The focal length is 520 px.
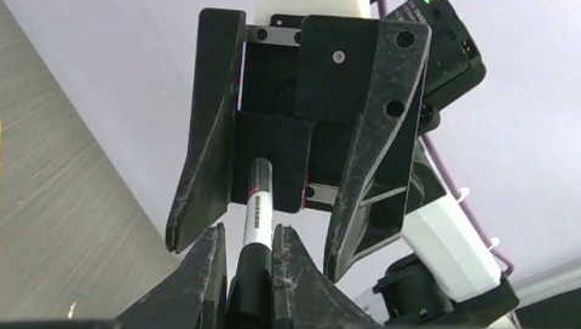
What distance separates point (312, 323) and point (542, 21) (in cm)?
82.5

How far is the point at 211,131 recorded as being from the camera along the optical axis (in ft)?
0.749

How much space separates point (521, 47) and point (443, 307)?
0.436 m

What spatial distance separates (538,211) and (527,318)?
0.289 m

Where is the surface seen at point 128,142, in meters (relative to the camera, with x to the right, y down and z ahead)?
(-0.271, -0.037, 0.860)

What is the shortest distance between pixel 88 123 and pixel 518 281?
77.8 centimetres

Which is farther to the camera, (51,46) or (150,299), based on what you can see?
(51,46)

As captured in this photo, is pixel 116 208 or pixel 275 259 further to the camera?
pixel 116 208

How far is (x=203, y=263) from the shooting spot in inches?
4.22

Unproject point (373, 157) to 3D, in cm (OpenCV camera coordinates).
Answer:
(3.3, -0.3, 21.5)

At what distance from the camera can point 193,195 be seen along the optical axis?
212mm

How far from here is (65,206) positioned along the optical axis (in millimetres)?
694

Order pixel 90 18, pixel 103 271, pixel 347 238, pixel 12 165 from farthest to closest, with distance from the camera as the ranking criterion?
pixel 90 18
pixel 103 271
pixel 12 165
pixel 347 238

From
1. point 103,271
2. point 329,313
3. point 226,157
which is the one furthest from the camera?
point 103,271

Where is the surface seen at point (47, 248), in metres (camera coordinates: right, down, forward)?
(-0.301, 0.104, 0.625)

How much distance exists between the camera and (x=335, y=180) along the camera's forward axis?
0.903ft

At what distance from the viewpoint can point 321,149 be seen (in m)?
0.271

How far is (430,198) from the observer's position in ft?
1.376

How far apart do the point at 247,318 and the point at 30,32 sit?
82.2cm

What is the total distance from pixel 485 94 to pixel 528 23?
0.115 m

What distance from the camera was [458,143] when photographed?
84.6 cm

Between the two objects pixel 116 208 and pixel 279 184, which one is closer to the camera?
pixel 279 184

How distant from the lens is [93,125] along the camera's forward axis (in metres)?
0.849
